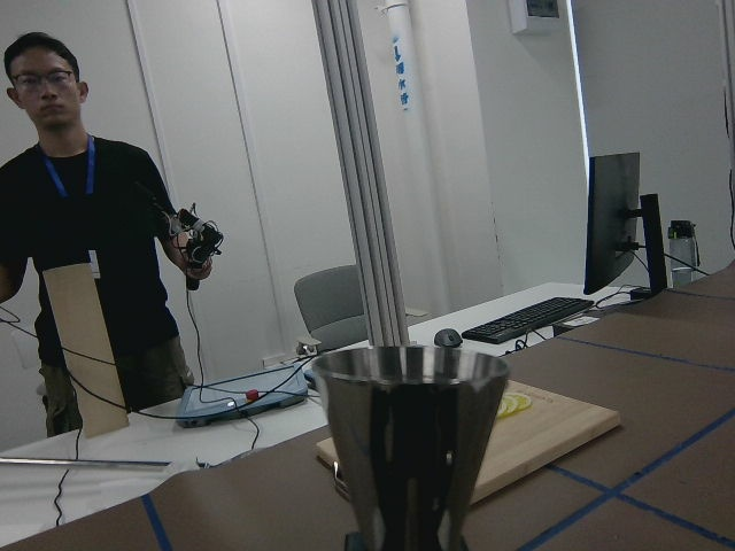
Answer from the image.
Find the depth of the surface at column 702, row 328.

Approximately 99.3 centimetres.

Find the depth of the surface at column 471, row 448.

Approximately 18.8 centimetres.

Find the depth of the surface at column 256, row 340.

Approximately 277.4 centimetres.

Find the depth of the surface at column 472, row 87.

Approximately 261.9 centimetres.

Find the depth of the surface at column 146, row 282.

Approximately 158.6 centimetres.

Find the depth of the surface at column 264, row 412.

Approximately 119.4 centimetres.

